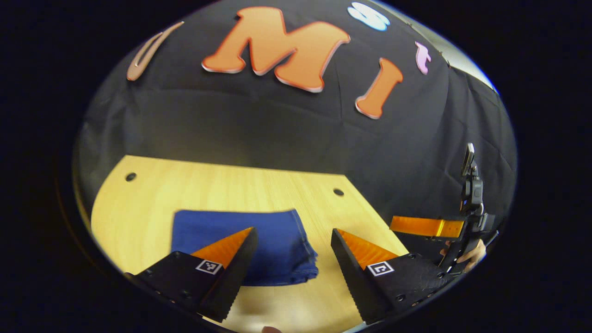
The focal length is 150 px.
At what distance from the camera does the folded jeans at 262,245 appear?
12.0 in.
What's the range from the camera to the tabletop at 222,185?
17.5 in.
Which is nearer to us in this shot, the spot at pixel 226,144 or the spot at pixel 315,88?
The spot at pixel 315,88.
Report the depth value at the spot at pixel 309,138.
20.0 in.
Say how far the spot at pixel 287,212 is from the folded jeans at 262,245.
5.8 in.
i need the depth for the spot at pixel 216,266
2.7 in.
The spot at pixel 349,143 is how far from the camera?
22.2 in.
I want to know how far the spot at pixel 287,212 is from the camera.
16.9 in.
